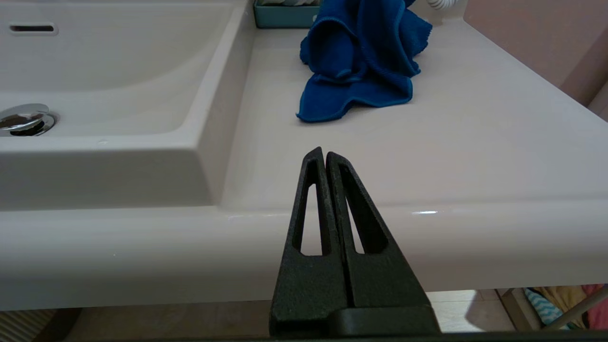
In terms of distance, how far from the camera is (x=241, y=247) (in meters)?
0.207

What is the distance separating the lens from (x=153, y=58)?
44.1 cm

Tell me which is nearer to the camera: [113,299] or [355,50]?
[113,299]

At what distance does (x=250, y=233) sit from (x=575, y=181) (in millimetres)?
258

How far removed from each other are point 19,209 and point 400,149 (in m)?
0.296

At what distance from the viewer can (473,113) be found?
306 mm

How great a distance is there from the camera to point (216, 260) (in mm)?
208

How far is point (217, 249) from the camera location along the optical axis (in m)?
0.207

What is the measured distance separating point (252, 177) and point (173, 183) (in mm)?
61

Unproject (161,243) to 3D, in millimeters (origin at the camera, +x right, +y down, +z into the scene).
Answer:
(-98, 49, 207)

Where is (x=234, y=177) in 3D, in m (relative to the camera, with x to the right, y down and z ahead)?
(-0.057, 0.005, 0.246)

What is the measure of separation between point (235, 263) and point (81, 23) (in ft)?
1.436

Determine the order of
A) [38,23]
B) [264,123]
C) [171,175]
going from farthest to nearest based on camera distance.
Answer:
[38,23] > [264,123] > [171,175]

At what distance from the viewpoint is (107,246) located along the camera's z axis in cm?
20.6

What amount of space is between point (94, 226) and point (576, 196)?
14.02 inches

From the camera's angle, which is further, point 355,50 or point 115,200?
point 355,50

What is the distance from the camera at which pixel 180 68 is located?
0.442m

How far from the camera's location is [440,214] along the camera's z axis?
0.719 feet

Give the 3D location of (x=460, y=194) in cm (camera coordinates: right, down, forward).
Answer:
(11.9, 1.7, 23.4)

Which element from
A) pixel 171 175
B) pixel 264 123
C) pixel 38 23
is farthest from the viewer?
pixel 38 23

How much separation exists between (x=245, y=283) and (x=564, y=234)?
23.5 centimetres

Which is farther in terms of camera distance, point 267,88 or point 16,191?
point 267,88

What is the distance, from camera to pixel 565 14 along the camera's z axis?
51.1 centimetres
